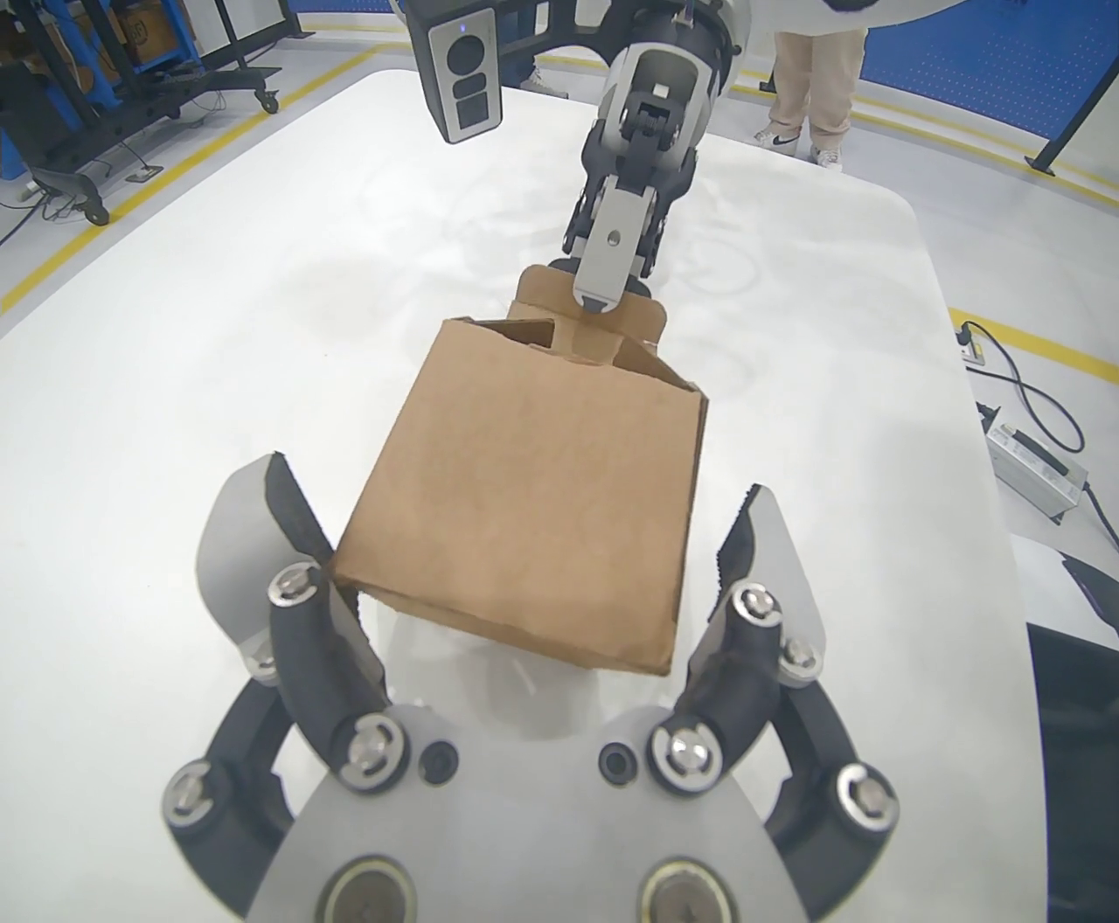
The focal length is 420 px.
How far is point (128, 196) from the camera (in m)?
1.48
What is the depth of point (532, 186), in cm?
33.9
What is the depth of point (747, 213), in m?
0.34
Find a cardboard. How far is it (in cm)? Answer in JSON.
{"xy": [522, 508], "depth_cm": 11.0}
